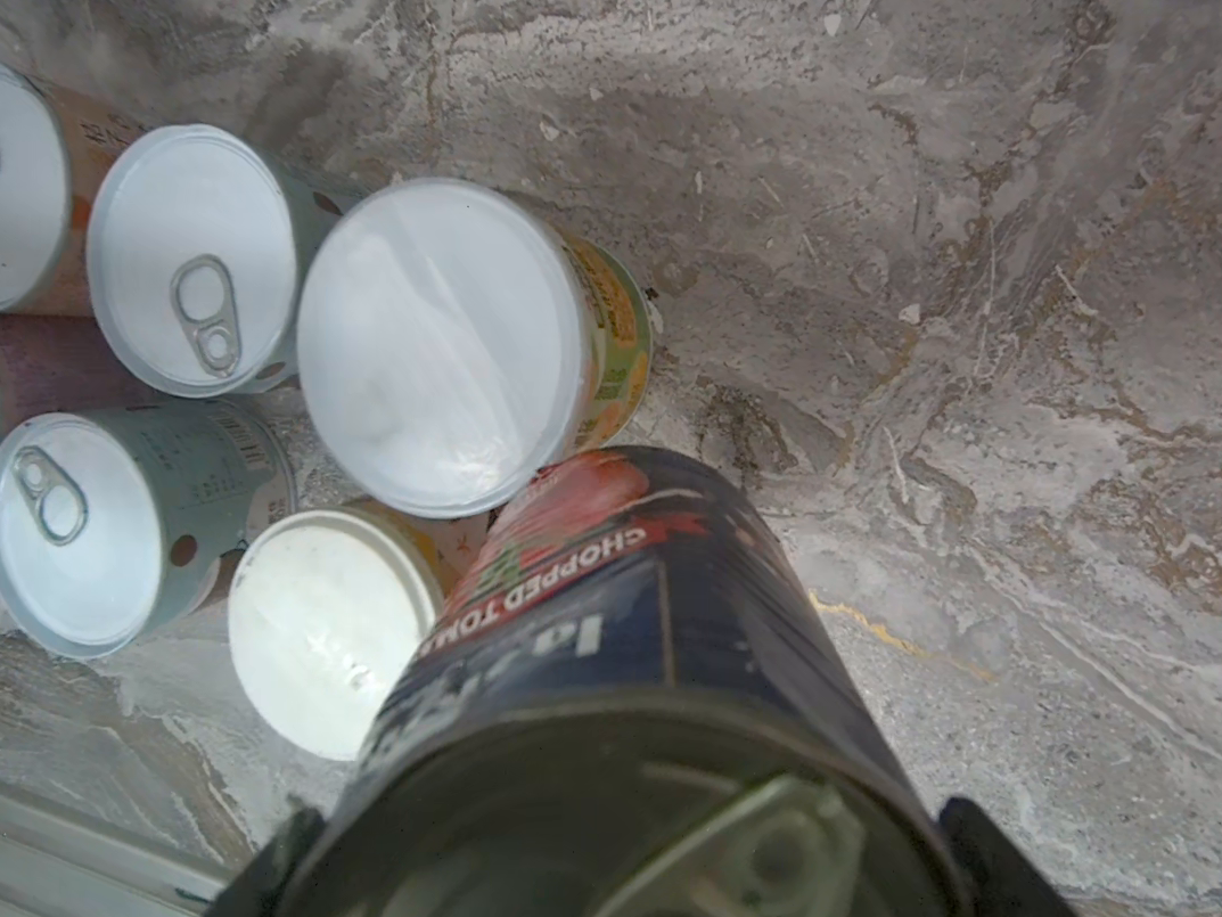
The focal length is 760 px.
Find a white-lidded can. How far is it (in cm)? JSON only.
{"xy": [212, 221], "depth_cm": 22.4}
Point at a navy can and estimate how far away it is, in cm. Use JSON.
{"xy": [630, 891], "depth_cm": 7.0}
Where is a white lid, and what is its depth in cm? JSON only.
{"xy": [440, 302], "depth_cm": 17.9}
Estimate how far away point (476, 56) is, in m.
0.263
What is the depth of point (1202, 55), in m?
0.211
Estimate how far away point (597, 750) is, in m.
0.070
